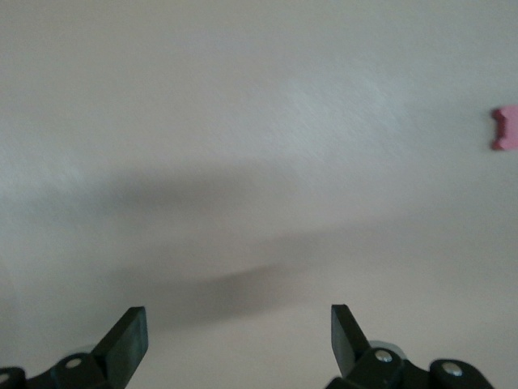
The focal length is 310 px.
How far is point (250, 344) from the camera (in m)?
0.244
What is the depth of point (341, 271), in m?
0.242
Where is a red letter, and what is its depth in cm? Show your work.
Location: (505, 128)
Edge pixels: (504, 106), (504, 150)
Size in the image = 150 − 106 = 44 px
Physical size ≈ 3.3 cm
Depth = focal length × physical size / size in the image = 310 × 3.3 / 44 = 23.2 cm
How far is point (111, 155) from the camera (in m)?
0.223
